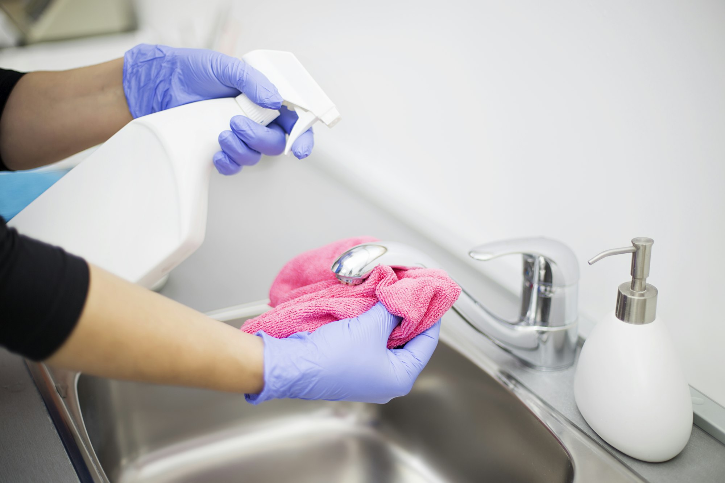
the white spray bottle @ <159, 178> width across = 114 mm.
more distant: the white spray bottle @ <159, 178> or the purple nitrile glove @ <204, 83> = The purple nitrile glove.
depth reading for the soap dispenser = 480 mm.
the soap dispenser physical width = 79 mm.
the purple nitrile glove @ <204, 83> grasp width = 107 mm.
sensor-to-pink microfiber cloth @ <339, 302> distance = 506 mm.
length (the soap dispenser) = 157 mm.
